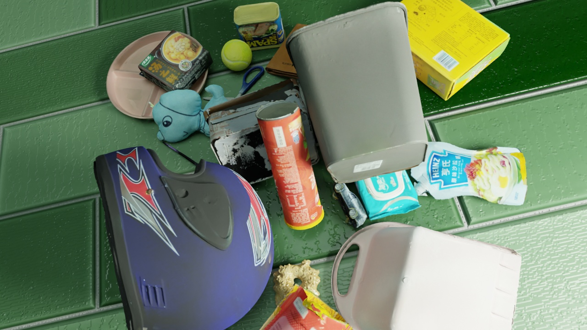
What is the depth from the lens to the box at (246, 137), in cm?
78.0
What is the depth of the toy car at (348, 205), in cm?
74.7
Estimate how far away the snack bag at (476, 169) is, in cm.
74.7
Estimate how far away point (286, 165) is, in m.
0.66
